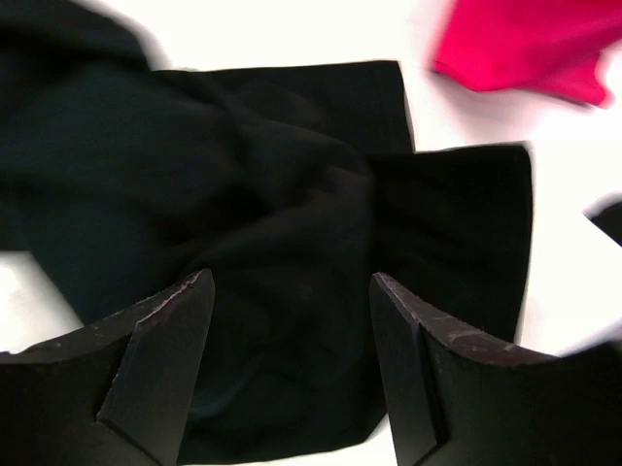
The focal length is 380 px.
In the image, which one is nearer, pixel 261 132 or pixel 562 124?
pixel 261 132

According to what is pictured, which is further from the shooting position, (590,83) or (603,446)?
(590,83)

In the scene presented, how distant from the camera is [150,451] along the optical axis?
0.093 m

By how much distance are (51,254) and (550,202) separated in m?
0.387

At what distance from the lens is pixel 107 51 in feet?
0.744

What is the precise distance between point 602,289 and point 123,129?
420 mm

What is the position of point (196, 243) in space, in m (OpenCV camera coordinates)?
(-0.061, 0.004, 0.217)

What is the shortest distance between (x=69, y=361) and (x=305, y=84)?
256 mm

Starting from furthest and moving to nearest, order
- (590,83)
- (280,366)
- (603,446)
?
(590,83), (280,366), (603,446)

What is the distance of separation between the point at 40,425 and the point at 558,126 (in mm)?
415

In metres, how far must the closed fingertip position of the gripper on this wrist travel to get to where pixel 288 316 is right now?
0.088

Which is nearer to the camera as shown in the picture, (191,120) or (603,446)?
(603,446)

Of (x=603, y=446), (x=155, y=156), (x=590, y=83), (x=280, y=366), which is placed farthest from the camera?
(x=590, y=83)

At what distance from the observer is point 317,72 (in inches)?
11.10

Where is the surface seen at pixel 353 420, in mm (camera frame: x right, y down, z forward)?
(35, 129, 266)

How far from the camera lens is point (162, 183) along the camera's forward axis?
0.212 m

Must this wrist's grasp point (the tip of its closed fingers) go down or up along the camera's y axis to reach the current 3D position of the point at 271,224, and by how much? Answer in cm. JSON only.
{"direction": "up", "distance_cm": 2.3}

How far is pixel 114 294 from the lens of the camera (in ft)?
0.683

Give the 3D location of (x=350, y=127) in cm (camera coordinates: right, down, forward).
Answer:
(3.5, -8.2, 28.7)

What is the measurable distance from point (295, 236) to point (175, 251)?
2.66 inches

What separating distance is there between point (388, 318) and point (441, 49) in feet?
0.885

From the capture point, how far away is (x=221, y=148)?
224mm

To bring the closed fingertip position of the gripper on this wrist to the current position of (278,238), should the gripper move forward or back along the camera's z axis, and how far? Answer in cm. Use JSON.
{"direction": "forward", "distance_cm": 6.7}

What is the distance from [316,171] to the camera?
232 mm

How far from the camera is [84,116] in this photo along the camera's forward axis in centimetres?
21.6

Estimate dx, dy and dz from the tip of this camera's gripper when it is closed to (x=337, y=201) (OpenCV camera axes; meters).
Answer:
(0.026, -0.038, 0.080)

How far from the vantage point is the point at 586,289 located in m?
0.348
